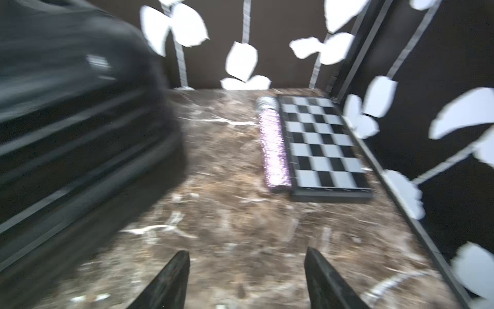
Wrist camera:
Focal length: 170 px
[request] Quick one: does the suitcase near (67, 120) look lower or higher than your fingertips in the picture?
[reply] Higher
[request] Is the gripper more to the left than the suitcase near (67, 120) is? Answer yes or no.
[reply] No
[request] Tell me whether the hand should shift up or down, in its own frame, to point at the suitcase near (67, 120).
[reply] Up
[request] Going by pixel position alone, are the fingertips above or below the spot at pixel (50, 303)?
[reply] Above
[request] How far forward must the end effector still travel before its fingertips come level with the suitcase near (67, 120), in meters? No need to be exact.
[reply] 0.08 m
